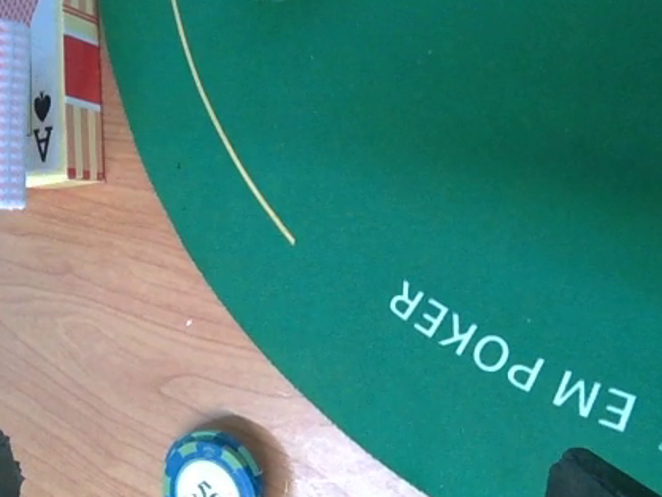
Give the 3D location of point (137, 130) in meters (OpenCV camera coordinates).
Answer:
(-0.075, -0.045, 0.235)

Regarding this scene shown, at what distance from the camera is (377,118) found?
0.20 m

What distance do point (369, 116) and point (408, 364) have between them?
77mm

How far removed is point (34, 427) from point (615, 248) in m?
0.24

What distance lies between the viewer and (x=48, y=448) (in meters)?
0.26

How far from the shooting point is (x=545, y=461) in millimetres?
176

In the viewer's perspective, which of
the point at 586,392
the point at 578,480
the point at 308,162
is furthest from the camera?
the point at 308,162

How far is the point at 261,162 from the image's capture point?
213 mm

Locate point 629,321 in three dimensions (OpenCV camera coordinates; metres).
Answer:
(0.077, 0.019, 0.167)

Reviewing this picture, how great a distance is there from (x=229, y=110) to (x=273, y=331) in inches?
3.10

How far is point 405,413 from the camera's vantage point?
19.3 cm

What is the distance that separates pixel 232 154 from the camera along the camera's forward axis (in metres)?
0.22

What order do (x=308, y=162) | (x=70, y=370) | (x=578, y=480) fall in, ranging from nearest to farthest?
(x=578, y=480), (x=308, y=162), (x=70, y=370)

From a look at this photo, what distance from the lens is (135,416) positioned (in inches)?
9.46

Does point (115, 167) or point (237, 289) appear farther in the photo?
point (115, 167)

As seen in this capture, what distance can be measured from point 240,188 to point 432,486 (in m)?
0.12

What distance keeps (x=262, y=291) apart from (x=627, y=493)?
0.15 metres

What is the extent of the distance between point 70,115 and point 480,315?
0.543ft

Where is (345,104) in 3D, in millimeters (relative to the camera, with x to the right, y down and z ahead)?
(4, -46, 199)

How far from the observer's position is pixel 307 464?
209mm

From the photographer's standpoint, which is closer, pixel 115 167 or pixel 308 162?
pixel 308 162

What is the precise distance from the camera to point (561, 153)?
17.4 cm

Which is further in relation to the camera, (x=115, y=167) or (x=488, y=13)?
(x=115, y=167)
